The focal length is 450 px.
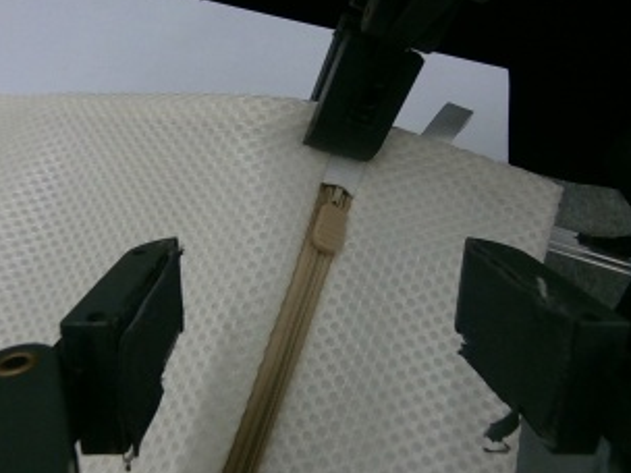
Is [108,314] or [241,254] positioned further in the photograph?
[241,254]

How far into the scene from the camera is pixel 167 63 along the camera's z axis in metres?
0.309

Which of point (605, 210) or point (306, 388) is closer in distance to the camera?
point (306, 388)

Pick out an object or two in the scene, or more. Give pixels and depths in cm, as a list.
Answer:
- zipper slider (328, 229): 14.5 cm

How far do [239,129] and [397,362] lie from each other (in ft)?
0.304

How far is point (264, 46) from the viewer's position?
1.111ft

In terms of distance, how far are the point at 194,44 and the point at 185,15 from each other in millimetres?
45

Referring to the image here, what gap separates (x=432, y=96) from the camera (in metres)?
0.302

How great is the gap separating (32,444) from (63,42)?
1.115ft

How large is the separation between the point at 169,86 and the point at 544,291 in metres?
0.276

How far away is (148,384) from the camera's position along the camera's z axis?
0.246ft

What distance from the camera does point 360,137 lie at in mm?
148

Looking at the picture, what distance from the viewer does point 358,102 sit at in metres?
0.141

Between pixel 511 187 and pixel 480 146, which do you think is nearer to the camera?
pixel 511 187

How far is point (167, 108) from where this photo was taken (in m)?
0.170

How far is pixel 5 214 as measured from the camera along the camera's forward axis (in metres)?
0.173

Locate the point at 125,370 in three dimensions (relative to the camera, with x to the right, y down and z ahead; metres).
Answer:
(-0.028, 0.020, 0.065)

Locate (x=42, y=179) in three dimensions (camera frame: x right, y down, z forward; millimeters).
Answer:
(-113, -24, 178)
